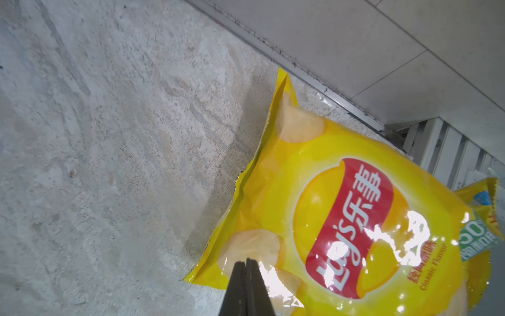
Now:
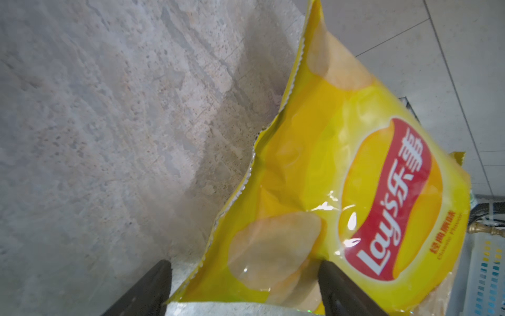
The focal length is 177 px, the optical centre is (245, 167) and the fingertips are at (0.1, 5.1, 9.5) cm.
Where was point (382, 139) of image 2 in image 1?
[333, 176]
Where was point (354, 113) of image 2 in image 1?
[303, 158]
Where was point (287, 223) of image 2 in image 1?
[251, 236]
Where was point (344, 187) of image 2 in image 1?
[295, 213]
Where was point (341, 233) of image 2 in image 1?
[299, 249]
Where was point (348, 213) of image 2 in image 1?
[302, 233]
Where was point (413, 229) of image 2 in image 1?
[379, 254]
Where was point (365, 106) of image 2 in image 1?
[314, 152]
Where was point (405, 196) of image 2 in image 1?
[366, 222]
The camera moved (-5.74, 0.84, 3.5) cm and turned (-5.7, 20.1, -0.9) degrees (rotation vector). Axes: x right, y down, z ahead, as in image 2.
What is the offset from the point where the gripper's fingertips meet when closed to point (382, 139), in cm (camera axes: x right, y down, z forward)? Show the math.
Match in image 1: (333, 176)
Lens distortion: small
Corrected for the turn = (333, 176) rotated by (5.7, -20.1, 0.9) degrees = (265, 159)
Disparity in x = 265 - 382 = -117 px
Pixels from centre = 265 - 245 = 20 px
Depth = (focal length * move right - pixels from centre * move ahead) / disparity = (177 * (-5.74) - 20 * 3.5) / (-117) = (-1015.98 - 70) / (-117) = -1085.98 / (-117) = 9.3 cm
Right of the camera: about 7.3 cm
Down from the camera: about -1.3 cm
From the fingertips = (right, down, depth) - fingertips = (7.3, -1.3, 9.3) - (0.1, 5.1, 9.5) = (7.2, -6.4, -0.2) cm
Between the fingers? no
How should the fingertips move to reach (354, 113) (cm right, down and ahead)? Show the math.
Match in image 1: (303, 158)
Lens distortion: small
Corrected for the turn = (303, 158) rotated by (5.7, -20.1, 0.9) degrees = (239, 141)
Disparity in x = 239 - 354 = -115 px
Pixels from centre = 239 - 245 = -6 px
Depth = (focal length * move right - pixels from centre * move ahead) / disparity = (177 * (-5.74) - (-6) * 3.5) / (-115) = (-1015.98 - (-21)) / (-115) = -994.98 / (-115) = 8.7 cm
Right of the camera: about 5.4 cm
Down from the camera: about -2.5 cm
From the fingertips = (right, down, depth) - fingertips = (5.4, -2.5, 8.7) - (0.1, 5.1, 9.5) = (5.3, -7.6, -0.8) cm
Between the fingers? no
